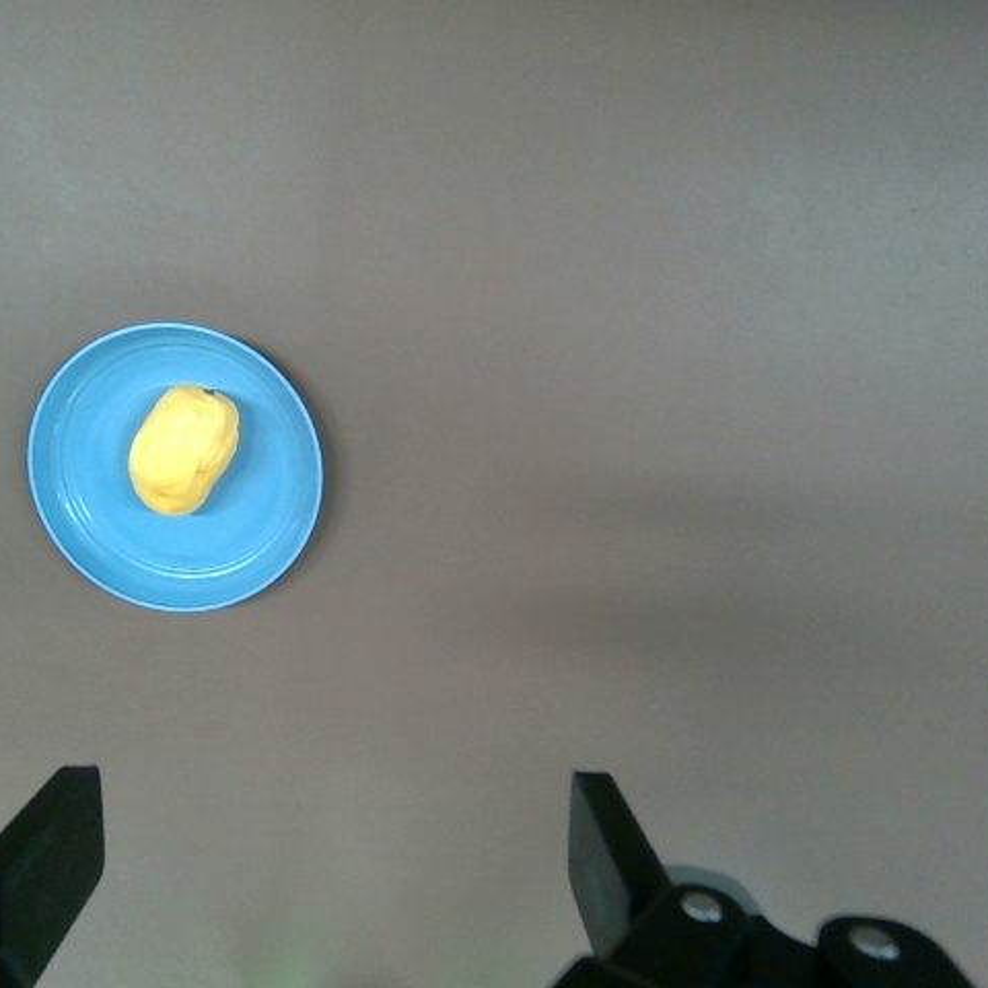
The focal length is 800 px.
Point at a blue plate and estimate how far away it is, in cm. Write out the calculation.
Location: (200, 560)
Opposite edges: (29, 467), (322, 467)
Size in the image = 322 - 29 = 293 px
Real size ~ 20.0 cm
Depth = focal length * real size / size in the image = 800 * 20.0 / 293 = 54.6 cm
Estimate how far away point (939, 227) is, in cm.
52.2
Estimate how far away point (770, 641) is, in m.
0.588
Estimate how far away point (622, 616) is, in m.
0.585
